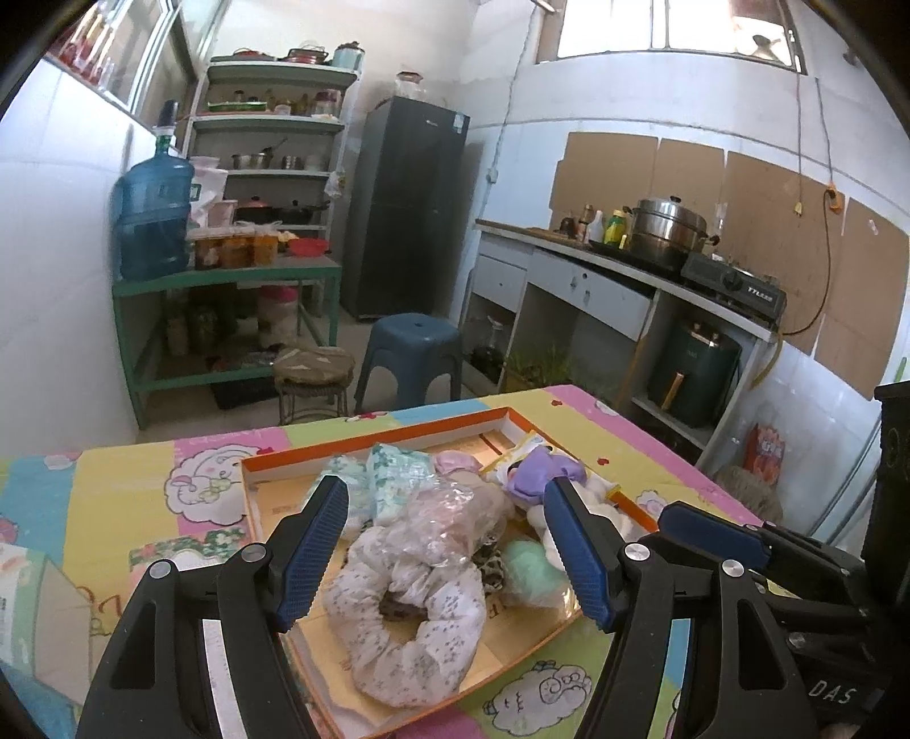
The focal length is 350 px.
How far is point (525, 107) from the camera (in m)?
1.659
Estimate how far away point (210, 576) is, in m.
0.064
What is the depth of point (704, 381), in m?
0.837
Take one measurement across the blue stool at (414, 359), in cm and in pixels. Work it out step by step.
Real span ≈ 34.8 cm
Opposite edges: (362, 365), (461, 355)
Span in pixels = √((461 - 362)² + (365 - 355)²) = 100 px
